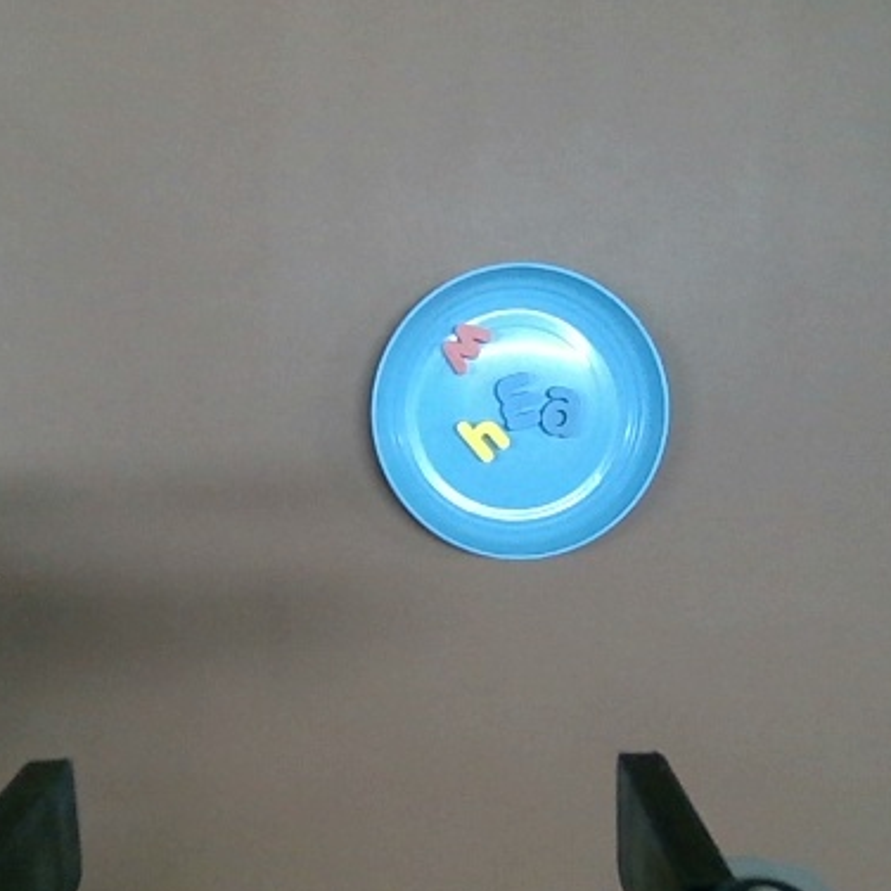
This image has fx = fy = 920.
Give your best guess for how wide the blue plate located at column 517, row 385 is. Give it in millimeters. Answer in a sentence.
To fit around the blue plate located at column 517, row 385, the fingers should spread 196 millimeters.
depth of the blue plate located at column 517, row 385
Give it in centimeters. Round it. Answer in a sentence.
Along the camera's viewing axis, the blue plate located at column 517, row 385 is 63 centimeters out.
